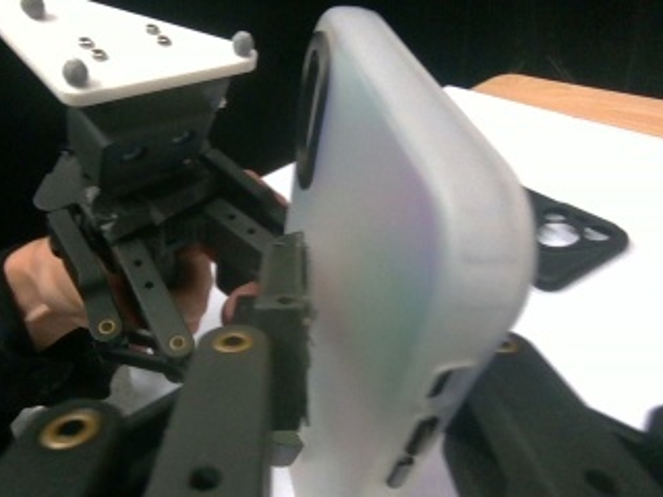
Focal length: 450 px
the case at 405,280 z distance from camera	6.4 centimetres
the spot at pixel 519,36 z distance from camera	143.5 centimetres
the spot at pixel 558,280 z distance from camera	31.5 centimetres
the spot at pixel 129,152 z distance from camera	15.7 centimetres
the spot at pixel 357,69 z distance from camera	7.9 centimetres
the spot at pixel 73,52 z distance from camera	13.5 centimetres
